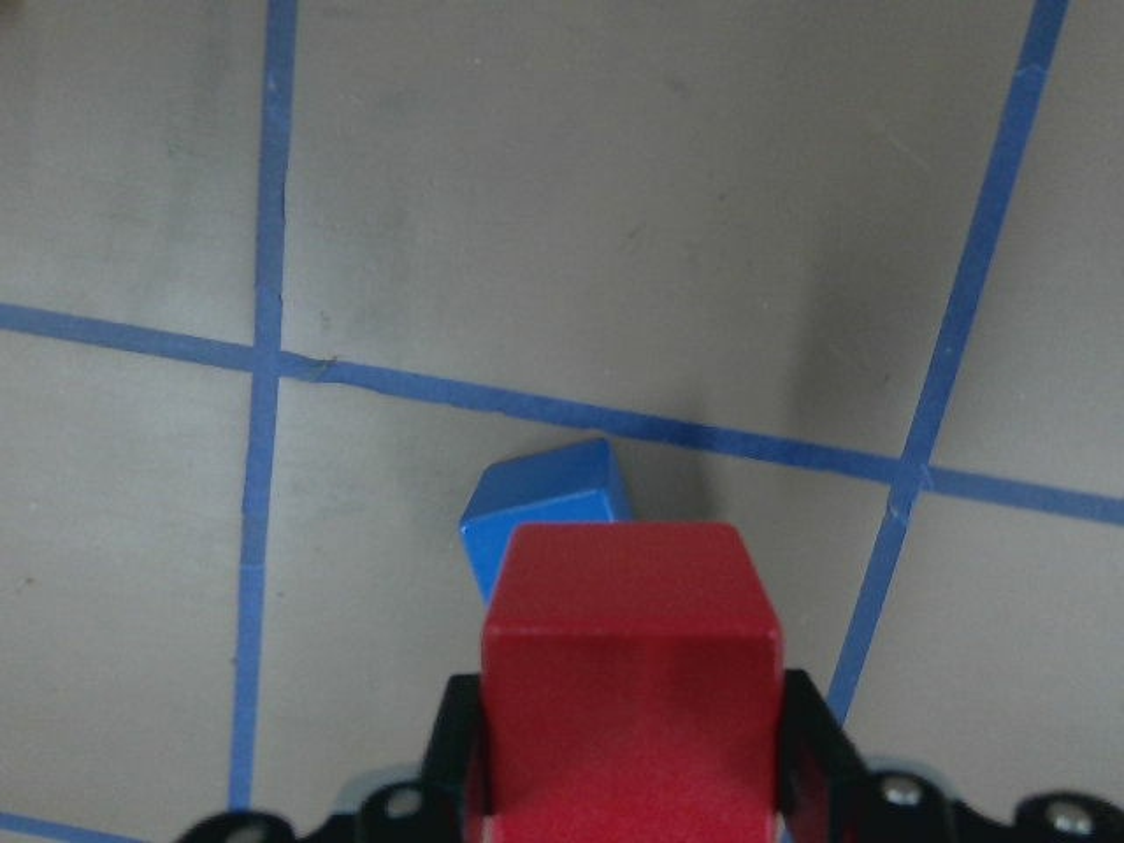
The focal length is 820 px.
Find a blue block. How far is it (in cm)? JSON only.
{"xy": [543, 508], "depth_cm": 25.5}
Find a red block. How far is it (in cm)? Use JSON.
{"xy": [633, 659], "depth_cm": 13.1}
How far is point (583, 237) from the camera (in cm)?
27.8
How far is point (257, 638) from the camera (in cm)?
33.4
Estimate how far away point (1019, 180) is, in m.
0.263
